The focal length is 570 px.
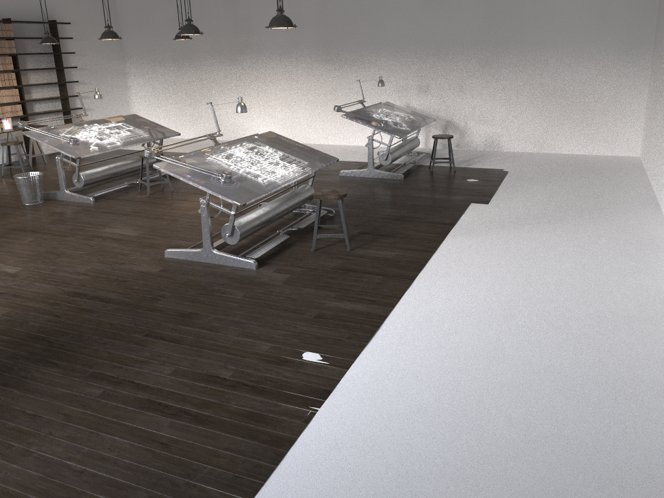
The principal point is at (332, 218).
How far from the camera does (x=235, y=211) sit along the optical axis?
4.96 meters

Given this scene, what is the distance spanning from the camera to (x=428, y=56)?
10127mm

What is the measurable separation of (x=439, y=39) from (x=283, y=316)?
24.1 ft

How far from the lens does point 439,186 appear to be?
7693 millimetres

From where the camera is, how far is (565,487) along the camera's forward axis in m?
2.44

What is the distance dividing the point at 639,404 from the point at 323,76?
29.6 feet

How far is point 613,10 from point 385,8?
3.68 m

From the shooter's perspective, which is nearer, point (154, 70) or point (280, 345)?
point (280, 345)

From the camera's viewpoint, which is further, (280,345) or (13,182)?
(13,182)

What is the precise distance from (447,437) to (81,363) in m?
2.25

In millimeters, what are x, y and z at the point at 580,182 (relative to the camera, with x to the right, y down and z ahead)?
(3326, -488, 7680)

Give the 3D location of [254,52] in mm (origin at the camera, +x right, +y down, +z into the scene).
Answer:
(-1545, -3326, 11450)

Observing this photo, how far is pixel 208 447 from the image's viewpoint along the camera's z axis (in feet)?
9.03

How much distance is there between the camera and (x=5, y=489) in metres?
2.52

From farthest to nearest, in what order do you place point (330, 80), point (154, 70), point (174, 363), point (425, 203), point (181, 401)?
point (154, 70), point (330, 80), point (425, 203), point (174, 363), point (181, 401)

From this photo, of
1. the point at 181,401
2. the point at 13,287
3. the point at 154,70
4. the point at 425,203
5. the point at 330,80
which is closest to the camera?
the point at 181,401

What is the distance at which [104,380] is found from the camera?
334 cm

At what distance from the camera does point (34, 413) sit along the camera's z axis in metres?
3.06

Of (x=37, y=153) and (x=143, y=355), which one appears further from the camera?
(x=37, y=153)

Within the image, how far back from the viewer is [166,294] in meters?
4.51

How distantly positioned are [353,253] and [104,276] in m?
2.19

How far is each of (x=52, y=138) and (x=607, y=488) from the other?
23.6 feet

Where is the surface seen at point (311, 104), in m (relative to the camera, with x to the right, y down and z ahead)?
(-0.40, -2.26, 11.27)
